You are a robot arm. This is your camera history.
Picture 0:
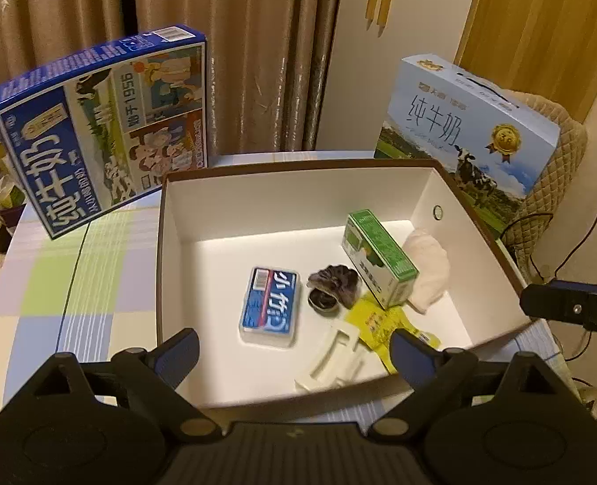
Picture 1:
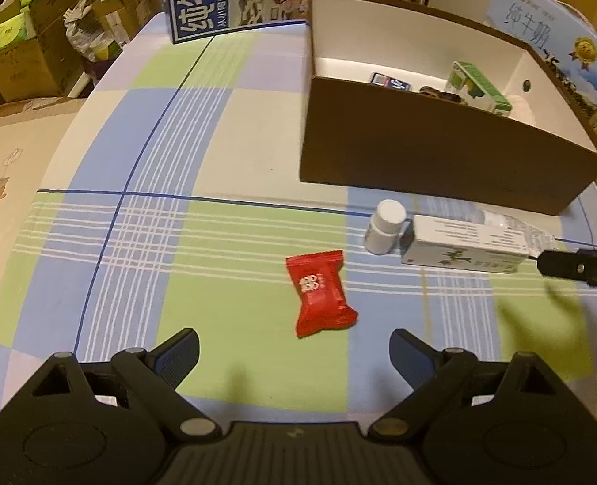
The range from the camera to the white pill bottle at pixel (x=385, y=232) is 26.1 centimeters.
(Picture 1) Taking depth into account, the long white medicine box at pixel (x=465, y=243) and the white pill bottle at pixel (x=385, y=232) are 7.2 centimeters apart.
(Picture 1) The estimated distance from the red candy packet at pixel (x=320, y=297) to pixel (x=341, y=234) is 7.6 centimeters.
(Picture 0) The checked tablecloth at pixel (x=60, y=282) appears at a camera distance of 35.0 centimeters.
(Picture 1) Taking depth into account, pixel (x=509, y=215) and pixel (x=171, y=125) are 38.9 centimeters apart.
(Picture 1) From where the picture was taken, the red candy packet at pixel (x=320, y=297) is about 23.9 centimeters away.
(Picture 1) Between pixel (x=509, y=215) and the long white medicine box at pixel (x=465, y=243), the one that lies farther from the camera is pixel (x=509, y=215).
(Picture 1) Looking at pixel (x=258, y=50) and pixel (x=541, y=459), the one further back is pixel (x=258, y=50).
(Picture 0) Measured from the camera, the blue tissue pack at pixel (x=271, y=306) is 33.7 centimeters away.
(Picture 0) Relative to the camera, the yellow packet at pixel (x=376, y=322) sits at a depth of 35.0 centimeters.
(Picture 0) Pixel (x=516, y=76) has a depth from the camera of 50.6 centimeters.
